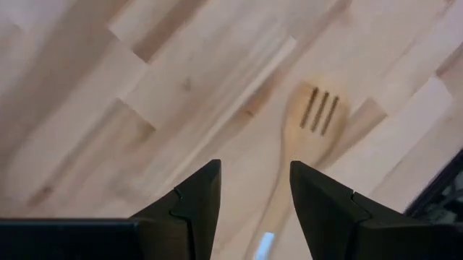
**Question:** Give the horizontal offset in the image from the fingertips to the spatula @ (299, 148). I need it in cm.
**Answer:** Right by 5.7cm.

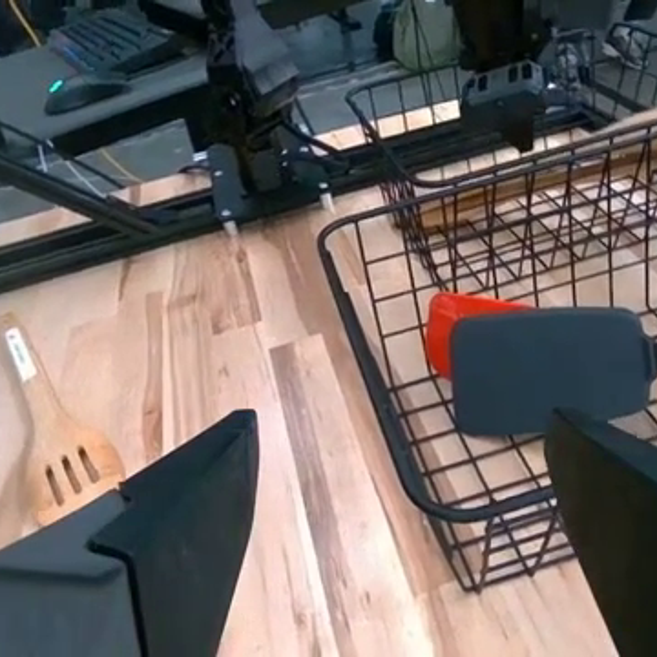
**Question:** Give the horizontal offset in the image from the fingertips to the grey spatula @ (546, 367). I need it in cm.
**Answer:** Right by 10.3cm.

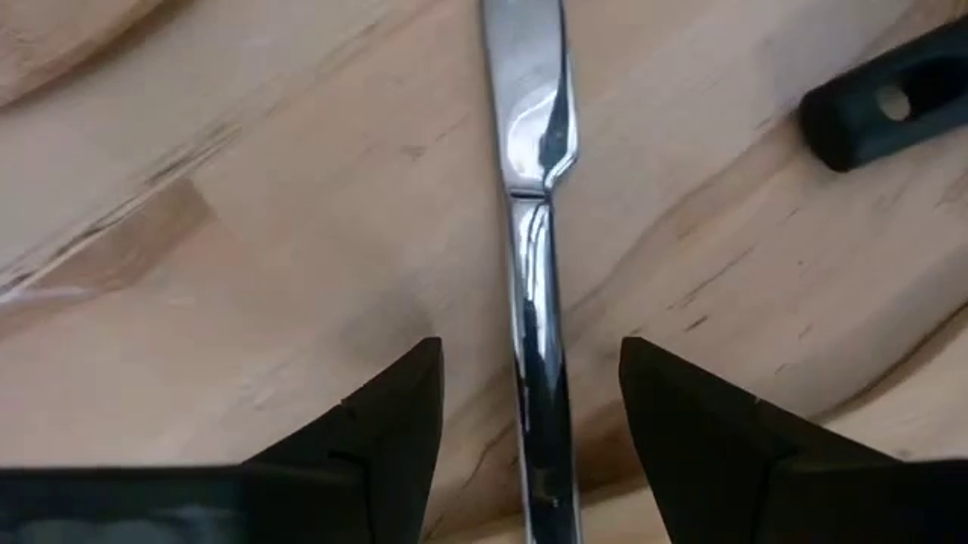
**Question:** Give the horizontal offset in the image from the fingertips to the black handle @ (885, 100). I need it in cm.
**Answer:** Right by 7.4cm.

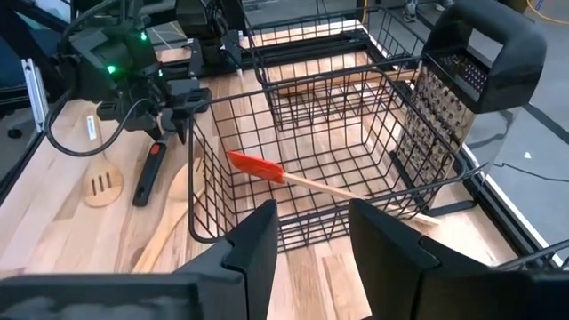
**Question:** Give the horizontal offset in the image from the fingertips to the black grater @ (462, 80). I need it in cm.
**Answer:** Right by 16.4cm.

